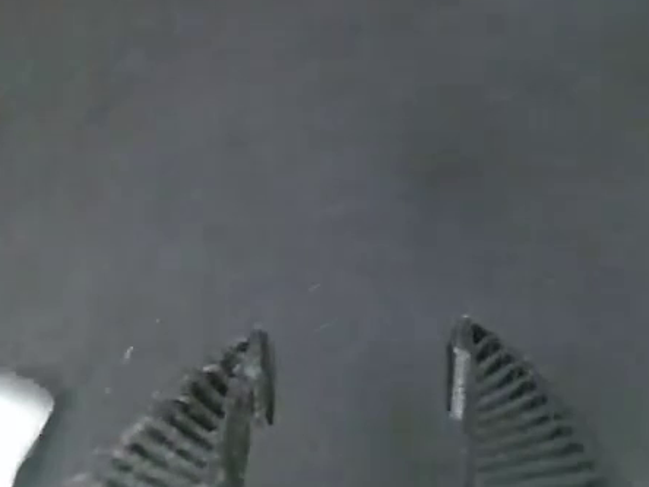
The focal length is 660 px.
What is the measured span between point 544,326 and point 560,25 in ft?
0.284

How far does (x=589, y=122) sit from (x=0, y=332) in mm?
173

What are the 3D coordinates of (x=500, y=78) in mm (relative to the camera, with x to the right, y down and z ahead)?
(49, -45, 184)

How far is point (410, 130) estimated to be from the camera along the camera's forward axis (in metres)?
0.183

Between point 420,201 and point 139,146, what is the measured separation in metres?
0.078

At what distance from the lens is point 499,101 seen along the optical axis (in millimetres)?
185

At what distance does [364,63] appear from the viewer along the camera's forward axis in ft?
0.586

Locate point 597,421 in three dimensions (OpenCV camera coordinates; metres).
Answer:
(0.087, 0.057, 0.209)

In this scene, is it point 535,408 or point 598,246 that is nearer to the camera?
point 535,408

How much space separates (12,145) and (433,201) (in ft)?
0.368

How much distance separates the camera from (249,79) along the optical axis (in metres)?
0.176

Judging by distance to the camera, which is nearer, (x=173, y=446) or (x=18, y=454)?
(x=173, y=446)

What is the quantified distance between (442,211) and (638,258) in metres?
0.063

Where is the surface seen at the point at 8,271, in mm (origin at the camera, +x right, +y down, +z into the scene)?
(-84, 7, 177)

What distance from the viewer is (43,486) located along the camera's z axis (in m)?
0.191

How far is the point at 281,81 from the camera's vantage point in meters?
0.177

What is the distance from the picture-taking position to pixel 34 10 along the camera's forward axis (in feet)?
0.546

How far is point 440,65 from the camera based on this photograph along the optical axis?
0.594 ft

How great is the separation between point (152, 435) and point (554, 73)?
146 mm

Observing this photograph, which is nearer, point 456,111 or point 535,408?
point 535,408

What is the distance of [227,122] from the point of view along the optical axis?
177 millimetres
